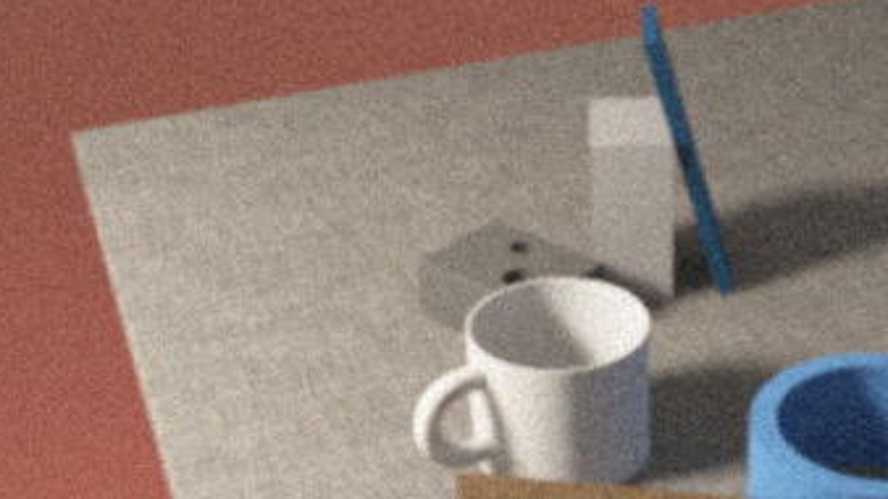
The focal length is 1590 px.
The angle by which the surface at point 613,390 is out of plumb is 0°.
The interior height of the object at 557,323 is 2.0 in.
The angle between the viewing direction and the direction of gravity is 62°.
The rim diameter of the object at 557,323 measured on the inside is 2.8 in.
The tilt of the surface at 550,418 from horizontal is 90°.
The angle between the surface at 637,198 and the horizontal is 90°.
